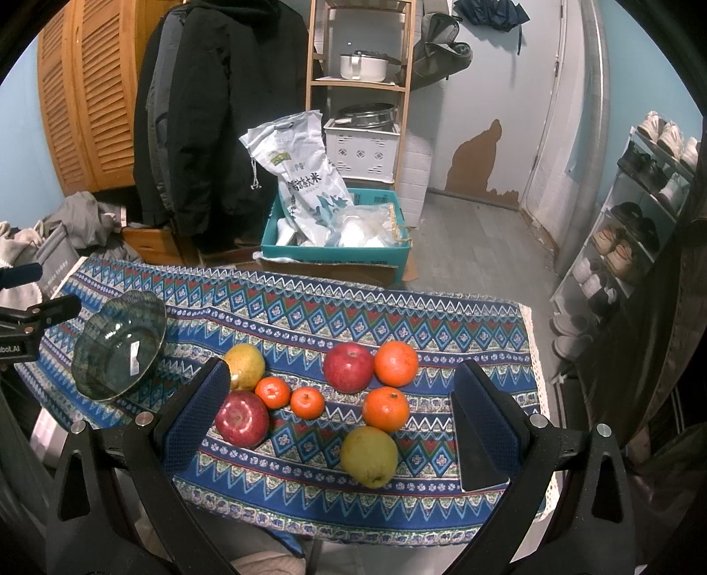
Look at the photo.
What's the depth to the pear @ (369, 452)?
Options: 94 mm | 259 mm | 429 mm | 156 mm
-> 259 mm
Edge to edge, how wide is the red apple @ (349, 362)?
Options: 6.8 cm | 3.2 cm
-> 6.8 cm
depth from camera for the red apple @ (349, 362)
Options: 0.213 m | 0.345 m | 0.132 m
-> 0.345 m
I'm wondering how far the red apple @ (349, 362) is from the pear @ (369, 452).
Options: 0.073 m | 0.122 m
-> 0.122 m
